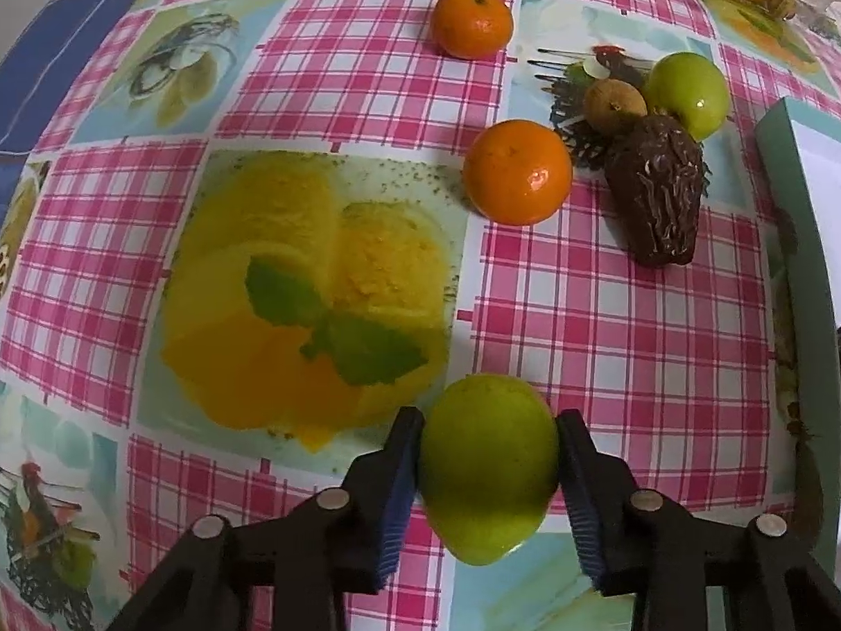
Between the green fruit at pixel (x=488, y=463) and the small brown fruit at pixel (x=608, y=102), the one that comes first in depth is the green fruit.
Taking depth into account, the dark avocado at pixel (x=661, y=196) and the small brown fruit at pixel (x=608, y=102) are 2 inches apart.
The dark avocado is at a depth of 5 inches.
